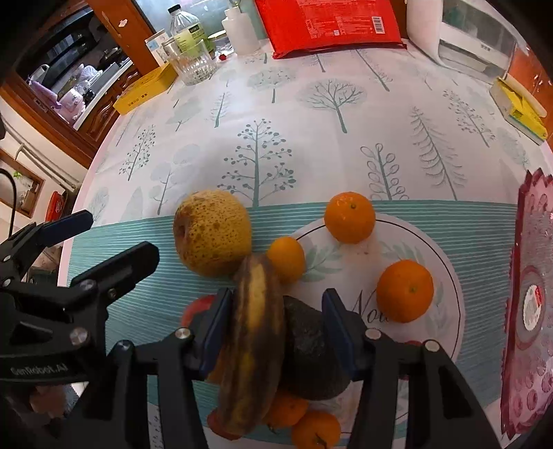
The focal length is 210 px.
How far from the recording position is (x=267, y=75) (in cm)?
27.9

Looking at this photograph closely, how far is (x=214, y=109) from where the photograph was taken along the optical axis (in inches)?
10.77

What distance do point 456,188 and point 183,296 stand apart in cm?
30.5

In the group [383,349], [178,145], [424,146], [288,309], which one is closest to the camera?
[383,349]

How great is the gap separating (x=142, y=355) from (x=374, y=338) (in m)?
0.09

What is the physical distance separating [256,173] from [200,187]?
2.65 inches

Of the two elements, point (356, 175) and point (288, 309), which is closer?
point (288, 309)

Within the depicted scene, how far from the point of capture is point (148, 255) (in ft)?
0.31

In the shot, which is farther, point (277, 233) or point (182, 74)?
point (182, 74)

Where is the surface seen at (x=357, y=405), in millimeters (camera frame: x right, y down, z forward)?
(67, 141, 125)

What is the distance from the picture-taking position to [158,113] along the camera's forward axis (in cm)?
32.4

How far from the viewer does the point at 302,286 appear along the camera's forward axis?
6.63 inches

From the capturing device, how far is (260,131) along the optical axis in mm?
233

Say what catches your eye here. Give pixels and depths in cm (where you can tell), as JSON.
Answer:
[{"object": "white plate", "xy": [446, 276], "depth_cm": 14.1}, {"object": "pink cut-glass bowl", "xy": [528, 311]}, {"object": "dark avocado", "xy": [311, 349]}, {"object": "browned banana", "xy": [254, 331], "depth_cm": 9.0}, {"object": "spotted yellow pear", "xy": [212, 232], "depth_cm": 14.0}, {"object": "yellow pack", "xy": [521, 110]}]

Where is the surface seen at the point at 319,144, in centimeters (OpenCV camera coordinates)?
(4.6, -10.0, 20.8)

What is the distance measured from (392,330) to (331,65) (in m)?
0.39

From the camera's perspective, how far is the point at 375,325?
5.72 inches

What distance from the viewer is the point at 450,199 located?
15.8 centimetres
